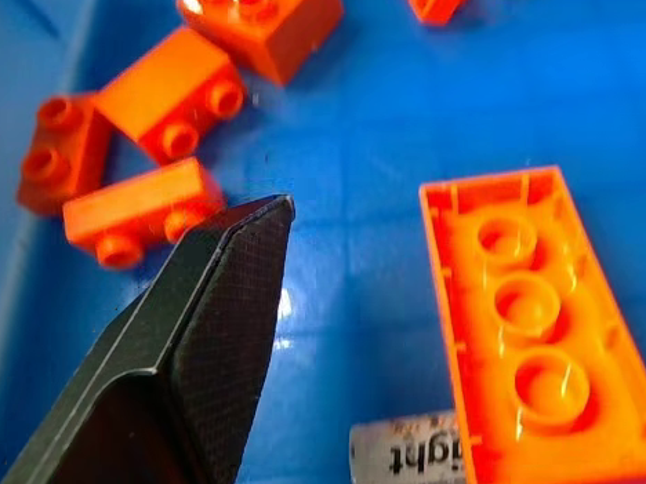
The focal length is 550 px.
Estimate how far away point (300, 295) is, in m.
0.124
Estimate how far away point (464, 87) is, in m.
0.148
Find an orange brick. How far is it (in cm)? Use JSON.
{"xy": [544, 337], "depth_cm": 10.2}
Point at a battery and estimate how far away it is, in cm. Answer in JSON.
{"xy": [409, 462], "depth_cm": 9.6}
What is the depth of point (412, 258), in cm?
12.6
